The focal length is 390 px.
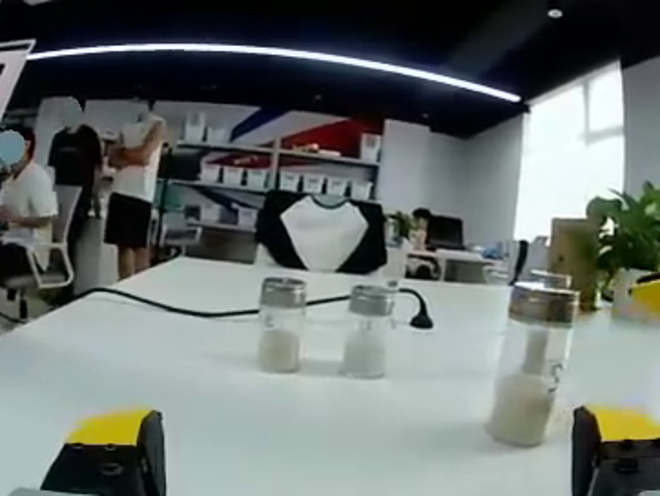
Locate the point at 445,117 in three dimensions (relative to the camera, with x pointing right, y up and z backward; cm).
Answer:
(162.2, 187.0, -510.7)

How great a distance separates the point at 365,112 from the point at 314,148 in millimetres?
879

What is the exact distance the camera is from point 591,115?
9.044ft

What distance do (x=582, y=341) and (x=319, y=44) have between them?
12.339 feet

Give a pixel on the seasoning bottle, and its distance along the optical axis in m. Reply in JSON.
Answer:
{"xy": [527, 363], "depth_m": 0.237}

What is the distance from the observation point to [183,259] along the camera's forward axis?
1077 mm

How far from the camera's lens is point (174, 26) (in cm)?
321.7

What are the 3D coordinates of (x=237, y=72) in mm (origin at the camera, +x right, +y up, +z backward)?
(-1224, 2235, -4494)

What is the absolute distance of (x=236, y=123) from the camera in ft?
16.49

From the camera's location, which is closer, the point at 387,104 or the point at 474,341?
the point at 474,341

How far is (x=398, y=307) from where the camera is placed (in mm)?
759

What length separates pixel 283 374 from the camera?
0.36m

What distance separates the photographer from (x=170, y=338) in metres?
0.41

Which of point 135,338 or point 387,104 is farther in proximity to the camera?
point 387,104

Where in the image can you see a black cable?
(206, 314)

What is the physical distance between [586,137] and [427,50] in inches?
68.19

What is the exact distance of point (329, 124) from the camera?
5.11m

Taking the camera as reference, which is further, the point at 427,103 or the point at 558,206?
the point at 427,103

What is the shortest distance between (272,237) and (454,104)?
420.8cm
